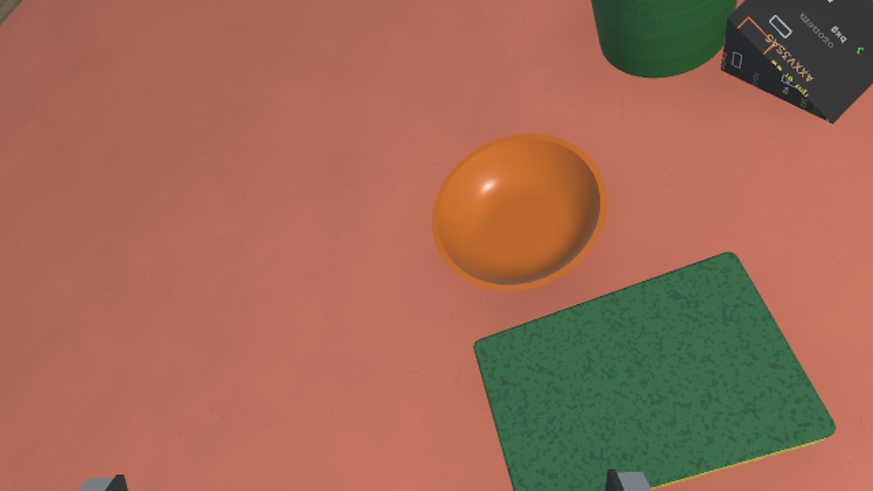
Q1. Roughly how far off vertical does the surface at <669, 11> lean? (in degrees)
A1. approx. 3°

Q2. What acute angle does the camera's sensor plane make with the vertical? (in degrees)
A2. approx. 58°

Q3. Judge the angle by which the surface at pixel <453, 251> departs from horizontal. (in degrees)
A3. approx. 57°

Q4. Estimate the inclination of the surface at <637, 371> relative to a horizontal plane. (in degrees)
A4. approx. 0°

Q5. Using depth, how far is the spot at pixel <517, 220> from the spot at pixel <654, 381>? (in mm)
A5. approx. 105 mm

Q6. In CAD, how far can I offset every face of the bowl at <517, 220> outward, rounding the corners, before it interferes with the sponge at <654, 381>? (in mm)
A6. approx. 14 mm

